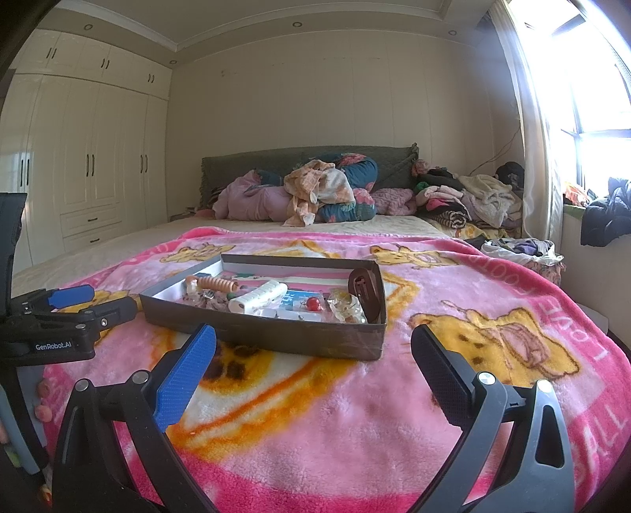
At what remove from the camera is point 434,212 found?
1.520m

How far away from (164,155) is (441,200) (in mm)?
3161

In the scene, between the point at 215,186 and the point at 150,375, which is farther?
the point at 215,186

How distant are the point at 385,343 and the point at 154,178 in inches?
124.92

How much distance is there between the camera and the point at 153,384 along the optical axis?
0.201 feet

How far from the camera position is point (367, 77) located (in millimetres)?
1952

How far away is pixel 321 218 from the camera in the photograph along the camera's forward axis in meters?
1.309

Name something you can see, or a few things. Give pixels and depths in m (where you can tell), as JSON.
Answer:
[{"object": "bed", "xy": [118, 241]}, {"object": "grey padded headboard", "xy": [276, 162], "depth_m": 2.143}, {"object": "pink cartoon-bear blanket", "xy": [335, 426], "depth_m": 0.143}, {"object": "curtained window", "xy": [584, 118]}]

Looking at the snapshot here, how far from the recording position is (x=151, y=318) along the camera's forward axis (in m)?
0.256

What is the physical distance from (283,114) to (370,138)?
36.78 inches

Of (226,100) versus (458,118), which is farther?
(226,100)

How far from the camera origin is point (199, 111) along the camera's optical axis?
7.565 ft

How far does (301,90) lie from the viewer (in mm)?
2104

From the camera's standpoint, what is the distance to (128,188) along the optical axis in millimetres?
2021

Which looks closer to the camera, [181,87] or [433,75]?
[433,75]

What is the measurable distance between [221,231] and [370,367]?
2.745 feet

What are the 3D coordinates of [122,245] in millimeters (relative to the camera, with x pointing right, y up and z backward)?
(-917, 65, -897)

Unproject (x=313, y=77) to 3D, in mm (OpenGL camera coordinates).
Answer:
(1, 1926, -2043)
